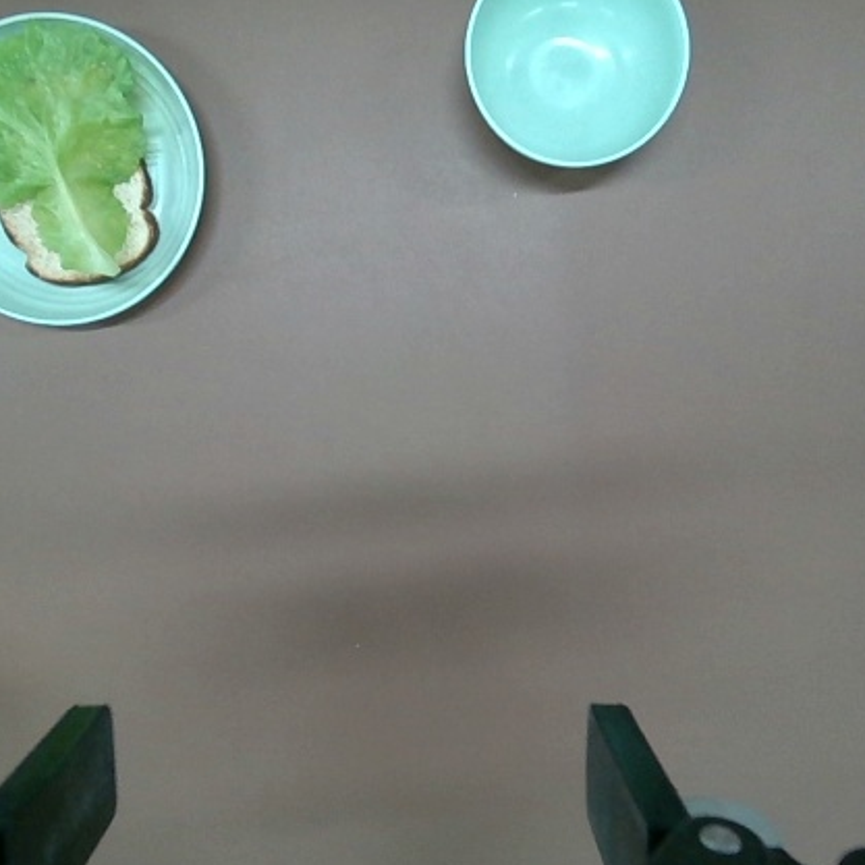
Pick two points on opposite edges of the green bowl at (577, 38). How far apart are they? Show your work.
True size: about 13.5 cm
Opposite edges: (465, 51), (689, 51)
Apparent size = 689 - 465 = 224 px
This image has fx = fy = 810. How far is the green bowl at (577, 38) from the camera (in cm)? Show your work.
Distance = focal length * true size / apparent size = 810 * 13.5 / 224 = 48.8 cm
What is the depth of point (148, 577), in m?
0.58
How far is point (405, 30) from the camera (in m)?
0.53
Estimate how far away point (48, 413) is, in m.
0.57
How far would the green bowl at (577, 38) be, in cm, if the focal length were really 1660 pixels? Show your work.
Distance = focal length * true size / apparent size = 1660 * 13.5 / 224 = 100.0 cm
